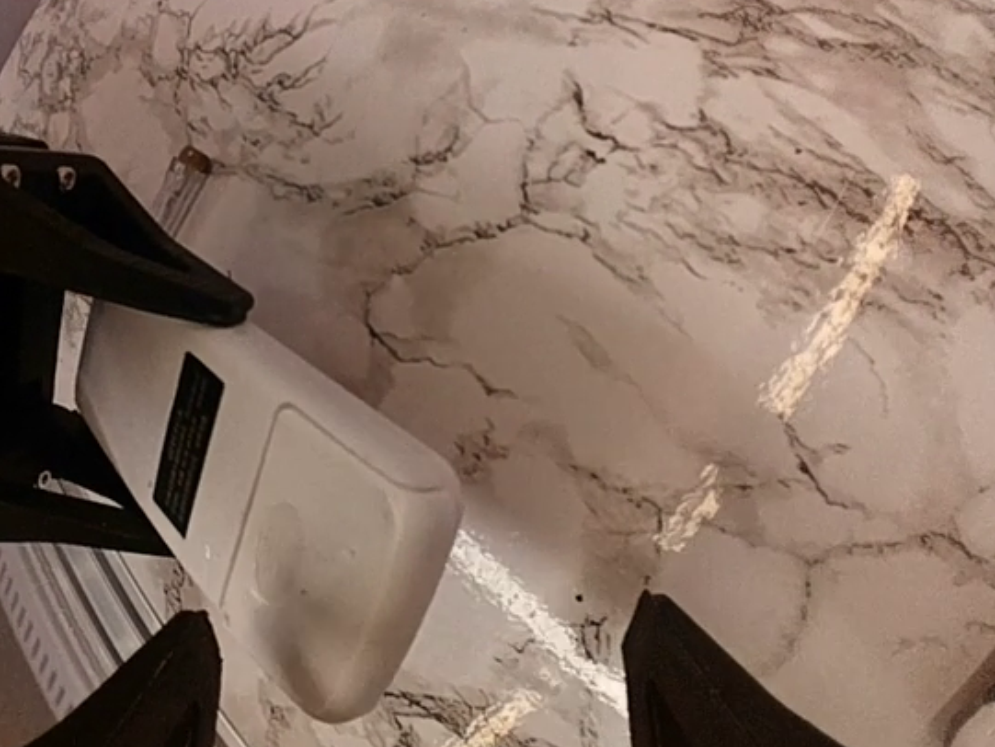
For the gripper to line up with the white rectangular plastic remote, what vertical move in the end effector's frame is needed, in cm?
1.6 centimeters up

how much to nudge the hand left or right for the white rectangular plastic remote
Give it in cm.
1.9 centimeters left

how much further forward from the gripper tips to the white rectangular plastic remote
Give it in cm.
1.4 centimeters

